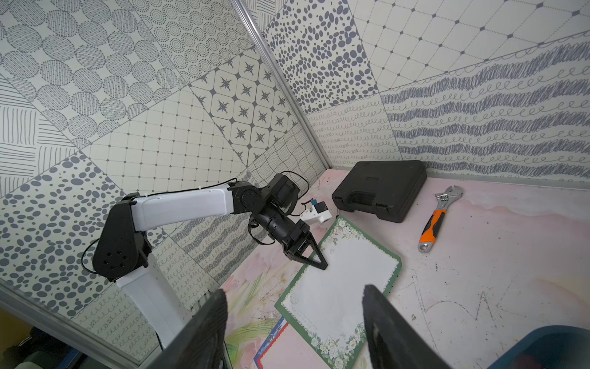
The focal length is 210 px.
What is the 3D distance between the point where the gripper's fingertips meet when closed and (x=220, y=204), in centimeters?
36.5

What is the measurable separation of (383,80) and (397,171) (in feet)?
0.794

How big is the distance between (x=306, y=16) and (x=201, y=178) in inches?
23.60

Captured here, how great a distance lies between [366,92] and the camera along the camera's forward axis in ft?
2.079

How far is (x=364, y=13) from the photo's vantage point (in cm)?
50.3

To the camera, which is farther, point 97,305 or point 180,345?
point 97,305

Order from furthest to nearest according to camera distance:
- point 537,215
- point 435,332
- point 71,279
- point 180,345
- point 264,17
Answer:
1. point 264,17
2. point 71,279
3. point 537,215
4. point 435,332
5. point 180,345

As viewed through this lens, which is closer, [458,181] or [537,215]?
[537,215]

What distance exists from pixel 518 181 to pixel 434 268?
0.952 feet

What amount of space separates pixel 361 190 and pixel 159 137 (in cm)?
66.5

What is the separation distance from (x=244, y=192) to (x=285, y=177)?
0.358ft

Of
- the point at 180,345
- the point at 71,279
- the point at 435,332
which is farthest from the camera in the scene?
the point at 71,279

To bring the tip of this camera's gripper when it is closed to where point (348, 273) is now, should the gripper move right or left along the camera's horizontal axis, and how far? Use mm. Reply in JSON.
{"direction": "right", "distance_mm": 127}

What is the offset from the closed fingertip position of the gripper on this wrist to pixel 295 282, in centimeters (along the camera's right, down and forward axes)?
(0.6, 17.5, 39.7)

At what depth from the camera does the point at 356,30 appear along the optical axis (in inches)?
21.23

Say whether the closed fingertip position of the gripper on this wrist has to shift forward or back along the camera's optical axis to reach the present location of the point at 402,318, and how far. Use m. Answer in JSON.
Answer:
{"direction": "back", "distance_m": 0.022}

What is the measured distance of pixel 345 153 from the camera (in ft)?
2.940

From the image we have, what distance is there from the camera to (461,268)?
1.313ft

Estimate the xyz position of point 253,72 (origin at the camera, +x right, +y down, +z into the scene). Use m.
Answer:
(-0.154, -0.400, 0.820)

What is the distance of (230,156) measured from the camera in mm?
798

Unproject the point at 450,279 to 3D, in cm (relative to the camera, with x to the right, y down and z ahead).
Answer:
(30.5, 17.7, 39.7)

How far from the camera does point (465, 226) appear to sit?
0.454 metres

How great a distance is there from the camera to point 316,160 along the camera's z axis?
1.019 m

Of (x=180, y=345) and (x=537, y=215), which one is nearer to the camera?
(x=180, y=345)

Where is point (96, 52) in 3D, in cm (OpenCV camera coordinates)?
(-54.9, -33.3, 57.8)

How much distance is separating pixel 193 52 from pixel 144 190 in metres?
0.459

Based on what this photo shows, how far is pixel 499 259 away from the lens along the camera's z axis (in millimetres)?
379
